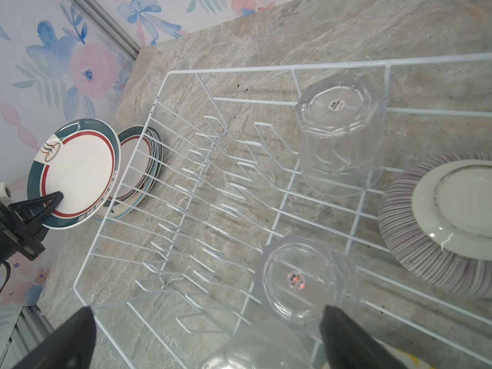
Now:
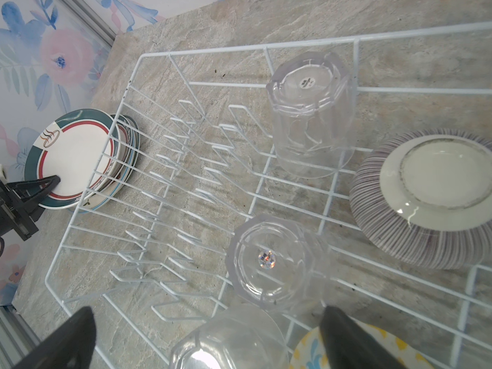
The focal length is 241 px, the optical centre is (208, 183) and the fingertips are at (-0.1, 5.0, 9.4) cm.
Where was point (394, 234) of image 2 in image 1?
[427, 259]
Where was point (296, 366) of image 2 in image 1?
out of view
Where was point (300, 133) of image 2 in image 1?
[326, 150]
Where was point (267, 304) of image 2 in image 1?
[296, 325]
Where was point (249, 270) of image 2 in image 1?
[277, 289]
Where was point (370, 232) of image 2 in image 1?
[401, 255]
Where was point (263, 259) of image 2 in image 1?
[292, 280]
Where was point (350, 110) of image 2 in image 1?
[380, 132]
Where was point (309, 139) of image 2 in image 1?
[338, 158]
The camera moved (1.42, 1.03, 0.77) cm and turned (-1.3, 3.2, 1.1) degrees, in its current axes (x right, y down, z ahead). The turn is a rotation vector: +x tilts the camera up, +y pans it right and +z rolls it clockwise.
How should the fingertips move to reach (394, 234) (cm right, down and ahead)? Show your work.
Same point in image 1: (427, 259)
Lens distortion: small, but non-square pixels can throw off triangulation
Estimated depth ≈ 19.0 cm
Right of the camera ≈ 14.8 cm
Down from the camera ≈ 3.8 cm
Offset = (right, down, depth) - fingertips = (14.8, 3.8, 19.0) - (-0.1, 5.0, 9.4) = (14.9, -1.2, 9.6) cm
Between the fingers? no
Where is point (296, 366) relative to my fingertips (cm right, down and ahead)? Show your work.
Same point in image 1: out of view, so can't triangulate
Estimated depth ≈ 20.6 cm
Right of the camera ≈ 7.6 cm
Down from the camera ≈ 14.7 cm
Offset = (right, down, depth) - fingertips = (7.6, 14.7, 20.6) - (-0.1, 5.0, 9.4) = (7.7, 9.7, 11.2) cm
Between the fingers? no
